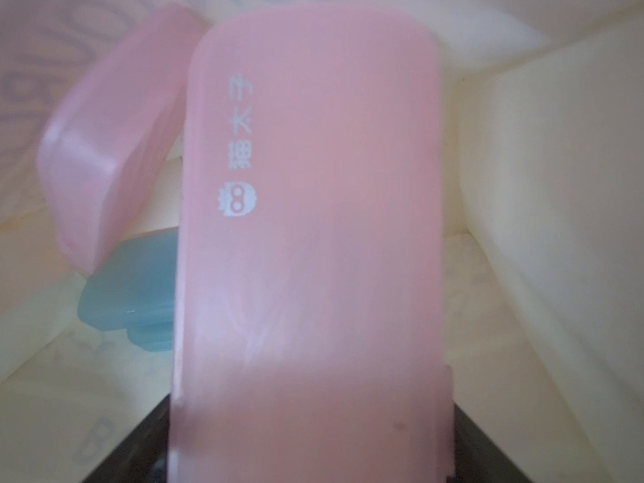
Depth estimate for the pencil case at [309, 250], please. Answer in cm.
The depth is 7.5 cm.

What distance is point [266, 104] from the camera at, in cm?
Roughly 7.7 cm.

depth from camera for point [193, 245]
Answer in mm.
76 mm.

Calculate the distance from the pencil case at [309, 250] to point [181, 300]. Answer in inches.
My estimate is 1.4 in.

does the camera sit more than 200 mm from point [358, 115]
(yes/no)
no

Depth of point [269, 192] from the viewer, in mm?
76 mm.

